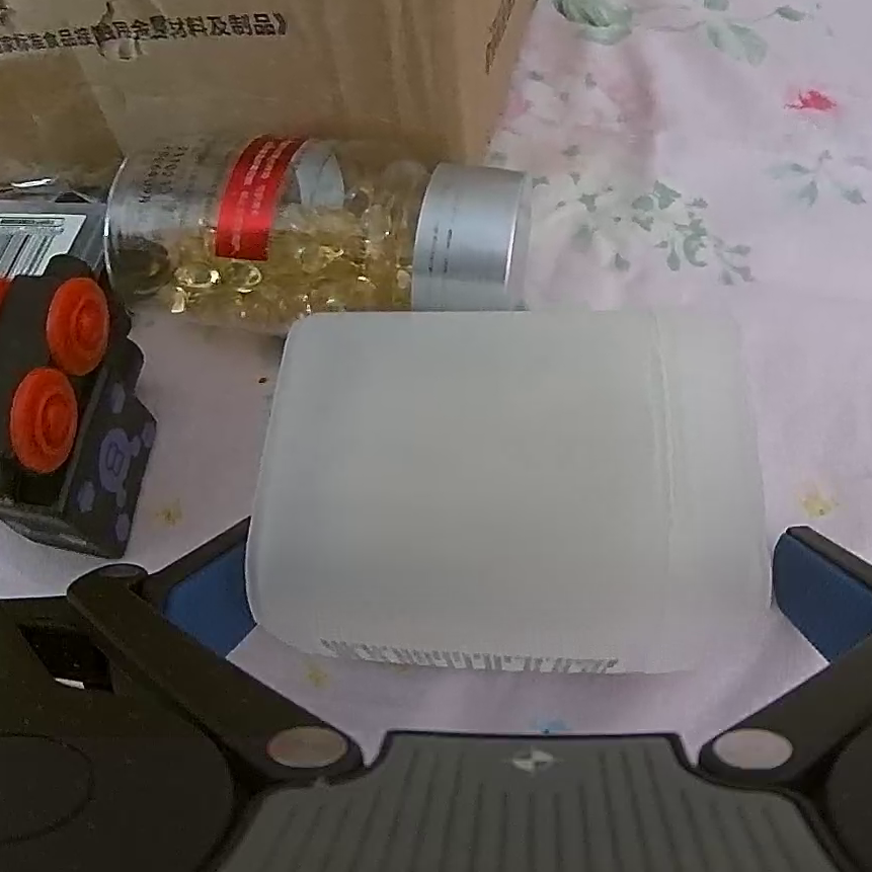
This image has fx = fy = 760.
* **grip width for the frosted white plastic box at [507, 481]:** 3 inches
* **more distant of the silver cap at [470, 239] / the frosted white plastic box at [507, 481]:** The silver cap
